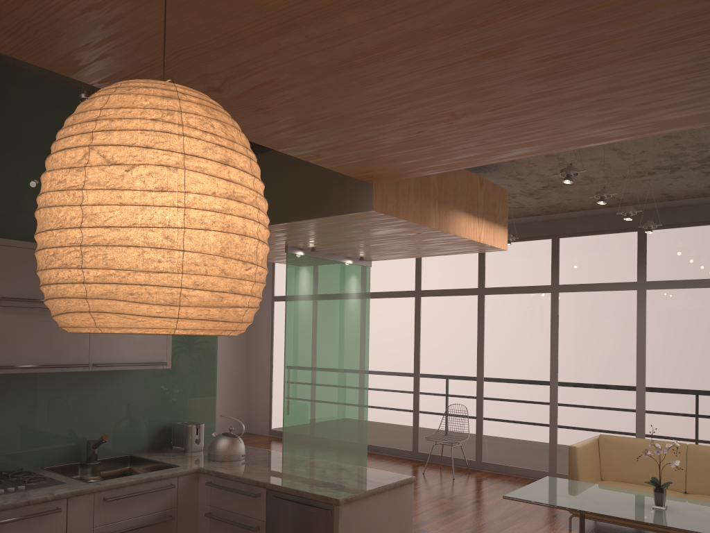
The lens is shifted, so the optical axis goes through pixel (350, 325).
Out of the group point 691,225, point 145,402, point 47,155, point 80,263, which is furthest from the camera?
point 691,225

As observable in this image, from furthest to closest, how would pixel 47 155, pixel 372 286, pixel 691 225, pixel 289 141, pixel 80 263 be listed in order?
pixel 372 286 > pixel 691 225 > pixel 47 155 > pixel 289 141 > pixel 80 263

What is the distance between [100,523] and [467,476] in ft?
17.8

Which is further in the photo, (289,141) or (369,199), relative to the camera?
(369,199)

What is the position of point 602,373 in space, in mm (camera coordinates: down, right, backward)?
(566, 3041, -7378)

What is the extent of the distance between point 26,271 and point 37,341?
40 centimetres

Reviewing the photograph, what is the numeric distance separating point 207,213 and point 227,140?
0.15m

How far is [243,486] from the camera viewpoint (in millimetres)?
3757

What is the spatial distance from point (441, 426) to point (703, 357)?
3.27 m

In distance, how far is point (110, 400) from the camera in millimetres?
4297

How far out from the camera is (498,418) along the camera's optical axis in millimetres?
8190

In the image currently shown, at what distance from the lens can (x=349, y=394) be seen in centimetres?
646

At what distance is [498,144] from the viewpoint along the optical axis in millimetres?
3214

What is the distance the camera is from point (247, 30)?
2.06m

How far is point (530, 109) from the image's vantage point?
107 inches

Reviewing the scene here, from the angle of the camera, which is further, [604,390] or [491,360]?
[491,360]

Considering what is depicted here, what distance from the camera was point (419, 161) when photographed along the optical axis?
3541 millimetres

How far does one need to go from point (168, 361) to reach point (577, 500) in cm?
320

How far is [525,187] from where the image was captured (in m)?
6.50

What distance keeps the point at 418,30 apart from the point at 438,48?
15 cm

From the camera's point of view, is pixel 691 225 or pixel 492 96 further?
pixel 691 225

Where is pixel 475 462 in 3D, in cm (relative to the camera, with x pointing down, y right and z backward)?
(187, 171, -838)

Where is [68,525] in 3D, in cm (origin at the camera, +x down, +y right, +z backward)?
(109, -154, -335)
